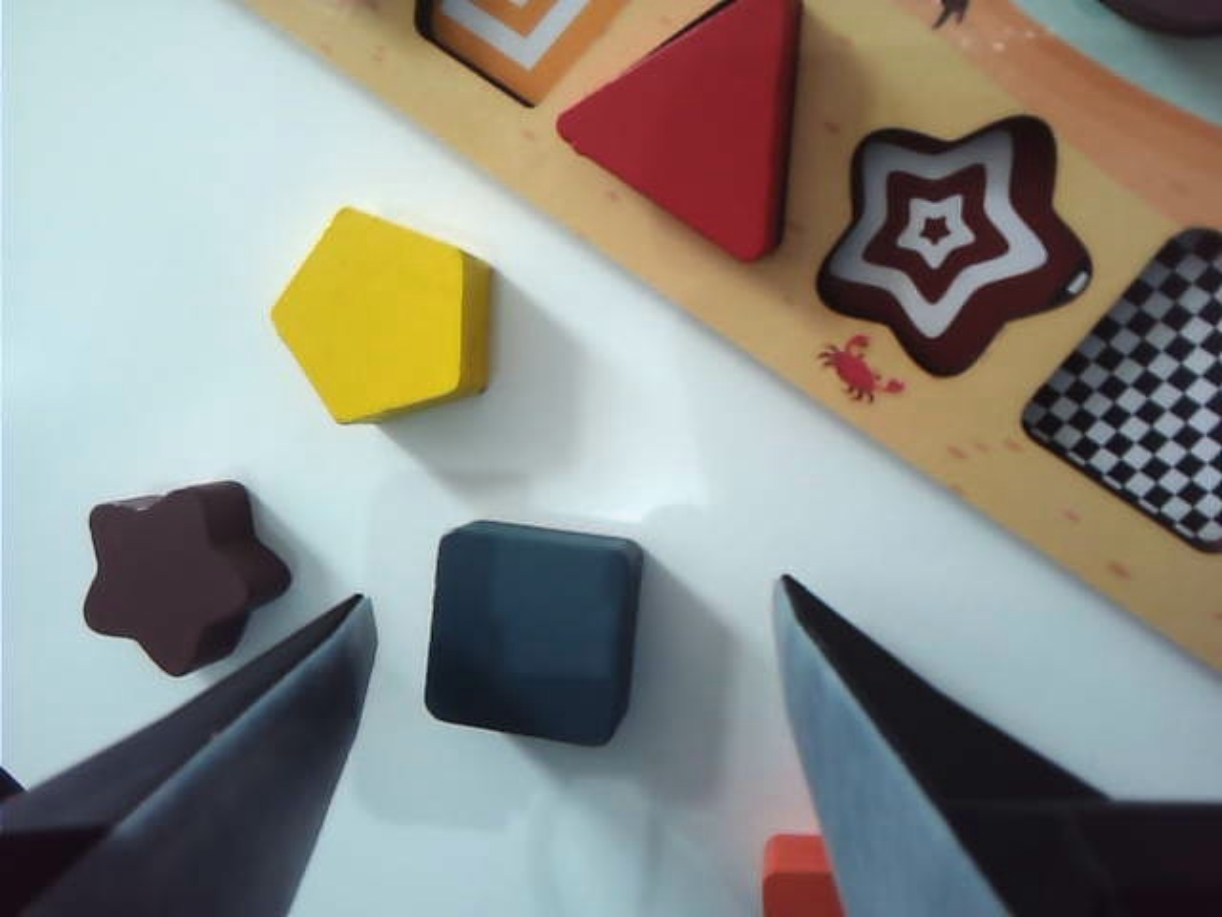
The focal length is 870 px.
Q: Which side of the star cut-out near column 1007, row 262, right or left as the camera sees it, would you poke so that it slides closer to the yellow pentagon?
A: right
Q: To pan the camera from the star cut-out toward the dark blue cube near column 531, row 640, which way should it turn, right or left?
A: left
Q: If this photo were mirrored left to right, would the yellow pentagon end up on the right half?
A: yes
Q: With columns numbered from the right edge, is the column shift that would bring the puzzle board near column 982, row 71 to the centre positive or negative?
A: positive
